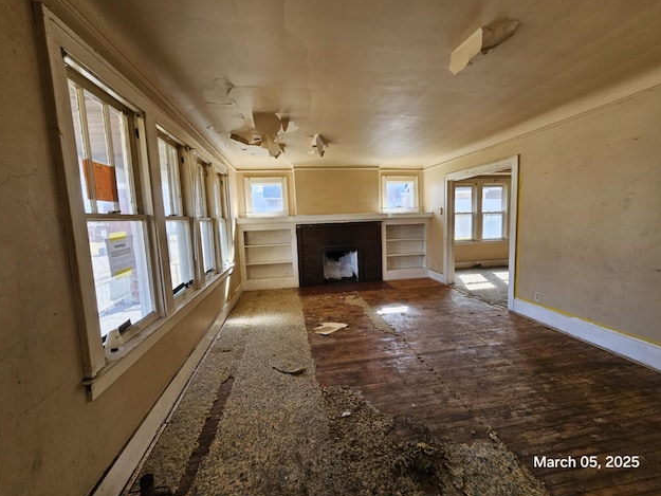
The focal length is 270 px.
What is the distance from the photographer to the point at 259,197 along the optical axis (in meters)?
5.60

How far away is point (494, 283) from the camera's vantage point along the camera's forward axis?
529cm

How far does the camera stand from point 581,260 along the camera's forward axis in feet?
9.24

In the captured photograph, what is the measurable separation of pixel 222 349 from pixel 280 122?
8.14 feet

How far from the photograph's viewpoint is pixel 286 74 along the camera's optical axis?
2000mm

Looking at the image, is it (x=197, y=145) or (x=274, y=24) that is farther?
(x=197, y=145)

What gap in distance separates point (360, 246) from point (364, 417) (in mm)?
4102

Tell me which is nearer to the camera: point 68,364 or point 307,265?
point 68,364

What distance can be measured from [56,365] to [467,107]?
11.4 feet

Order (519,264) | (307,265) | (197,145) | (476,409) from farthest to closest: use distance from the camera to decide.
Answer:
1. (307,265)
2. (519,264)
3. (197,145)
4. (476,409)

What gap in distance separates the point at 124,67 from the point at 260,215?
3.96 metres

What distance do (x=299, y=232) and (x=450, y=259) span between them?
9.95 feet

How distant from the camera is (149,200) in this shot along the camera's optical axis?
188 centimetres

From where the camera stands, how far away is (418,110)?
2796 mm

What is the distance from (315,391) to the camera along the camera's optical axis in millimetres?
2121

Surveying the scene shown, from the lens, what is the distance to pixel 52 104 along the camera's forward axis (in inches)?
42.8

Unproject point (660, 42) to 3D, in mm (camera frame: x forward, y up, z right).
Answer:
(1733, 1320, 2121)

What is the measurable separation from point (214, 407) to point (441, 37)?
113 inches

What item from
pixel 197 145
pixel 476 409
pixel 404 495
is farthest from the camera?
pixel 197 145

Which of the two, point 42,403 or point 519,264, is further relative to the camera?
point 519,264

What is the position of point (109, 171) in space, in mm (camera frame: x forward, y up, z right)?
(1580, 438, -1270)

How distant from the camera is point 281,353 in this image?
2.76 m

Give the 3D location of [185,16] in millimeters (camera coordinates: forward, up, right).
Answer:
(1416, 1196, -747)
